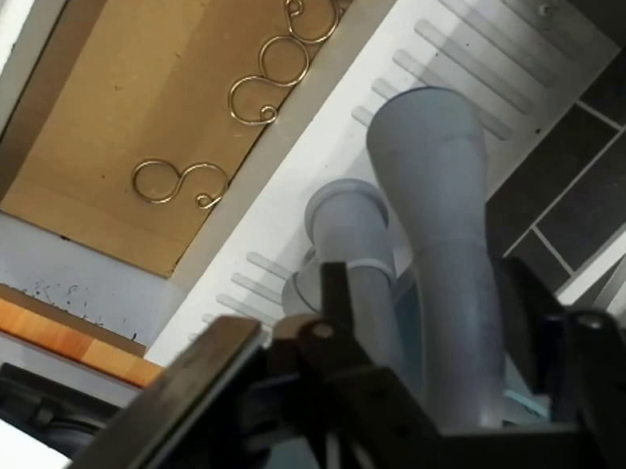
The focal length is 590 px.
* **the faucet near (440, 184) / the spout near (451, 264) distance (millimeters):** 25
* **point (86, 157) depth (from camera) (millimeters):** 419
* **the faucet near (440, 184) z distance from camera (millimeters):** 165
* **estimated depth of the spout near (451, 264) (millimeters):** 153
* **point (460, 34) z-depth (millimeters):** 298
